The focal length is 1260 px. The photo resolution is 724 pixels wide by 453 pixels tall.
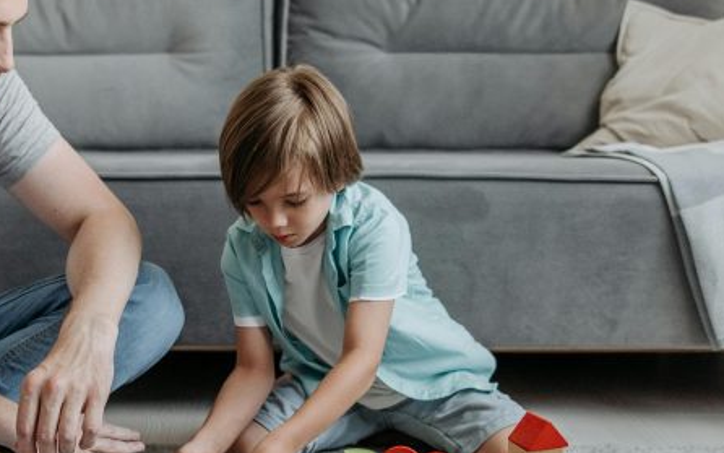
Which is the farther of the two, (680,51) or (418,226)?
(680,51)

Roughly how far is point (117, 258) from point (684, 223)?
90 centimetres

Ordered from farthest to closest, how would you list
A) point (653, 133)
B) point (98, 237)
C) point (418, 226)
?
point (653, 133)
point (418, 226)
point (98, 237)

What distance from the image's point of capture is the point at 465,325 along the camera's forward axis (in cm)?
196

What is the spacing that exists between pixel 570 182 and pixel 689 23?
0.78 m

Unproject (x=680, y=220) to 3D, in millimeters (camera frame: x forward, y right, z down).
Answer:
(1956, 475, -8)

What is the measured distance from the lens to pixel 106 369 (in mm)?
1356

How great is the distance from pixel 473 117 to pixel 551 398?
686 millimetres

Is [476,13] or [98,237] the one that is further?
[476,13]

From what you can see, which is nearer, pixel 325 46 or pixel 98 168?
pixel 98 168

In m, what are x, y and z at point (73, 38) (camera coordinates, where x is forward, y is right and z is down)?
(2.59, -0.60, -0.39)

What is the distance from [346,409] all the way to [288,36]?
1.27 meters

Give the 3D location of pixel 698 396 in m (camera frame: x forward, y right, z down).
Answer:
(2.18, 0.56, 0.29)

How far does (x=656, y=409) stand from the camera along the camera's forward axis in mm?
2072

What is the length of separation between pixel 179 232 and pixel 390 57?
0.85 meters

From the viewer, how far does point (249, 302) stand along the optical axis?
1.66 meters

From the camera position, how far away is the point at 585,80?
2.62m

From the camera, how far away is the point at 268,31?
263cm

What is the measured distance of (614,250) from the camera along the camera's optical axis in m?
1.97

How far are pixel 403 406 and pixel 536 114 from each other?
3.45ft

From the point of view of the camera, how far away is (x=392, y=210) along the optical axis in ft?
5.33

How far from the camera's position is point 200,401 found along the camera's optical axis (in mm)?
2075

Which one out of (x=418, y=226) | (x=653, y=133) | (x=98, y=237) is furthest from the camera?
(x=653, y=133)
